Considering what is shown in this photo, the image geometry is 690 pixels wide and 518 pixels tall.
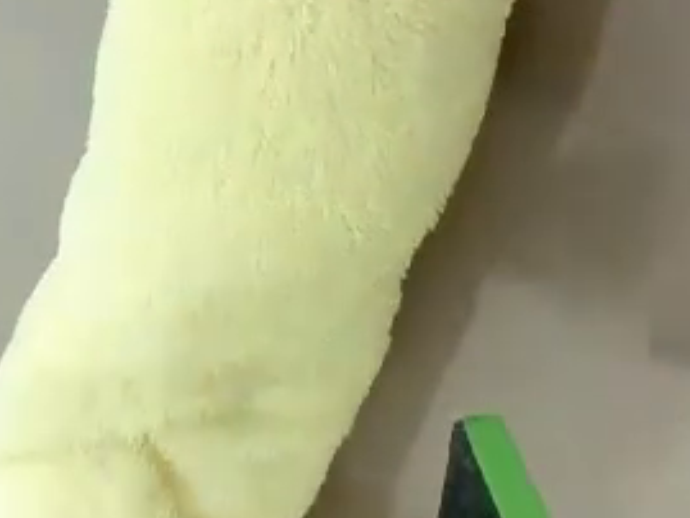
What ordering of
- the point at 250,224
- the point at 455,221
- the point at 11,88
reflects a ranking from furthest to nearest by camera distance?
1. the point at 11,88
2. the point at 455,221
3. the point at 250,224

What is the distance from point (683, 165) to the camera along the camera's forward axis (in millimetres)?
187

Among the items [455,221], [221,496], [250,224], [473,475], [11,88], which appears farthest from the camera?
[11,88]

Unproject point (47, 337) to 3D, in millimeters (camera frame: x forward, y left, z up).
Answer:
(182, 60, -16)

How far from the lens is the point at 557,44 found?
197mm

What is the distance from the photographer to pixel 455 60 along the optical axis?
0.533ft

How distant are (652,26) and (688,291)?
5.5cm

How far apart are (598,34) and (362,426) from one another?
0.109m

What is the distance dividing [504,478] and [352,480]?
112mm

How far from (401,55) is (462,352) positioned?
83 mm

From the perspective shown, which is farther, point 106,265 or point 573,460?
point 573,460

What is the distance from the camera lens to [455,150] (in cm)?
17.6

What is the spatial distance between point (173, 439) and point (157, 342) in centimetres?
2.1

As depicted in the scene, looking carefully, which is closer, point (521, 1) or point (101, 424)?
point (101, 424)

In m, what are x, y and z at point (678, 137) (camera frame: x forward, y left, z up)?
(0.187, -0.070, 0.025)

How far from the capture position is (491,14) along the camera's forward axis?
0.164 meters

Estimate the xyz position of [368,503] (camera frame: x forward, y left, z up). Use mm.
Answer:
(231, -7, -62)

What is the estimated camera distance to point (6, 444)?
18.8 cm

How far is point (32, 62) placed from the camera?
27.3cm

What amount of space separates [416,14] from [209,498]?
4.13 inches

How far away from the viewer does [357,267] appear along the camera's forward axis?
0.573ft

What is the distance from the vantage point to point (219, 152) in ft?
0.525
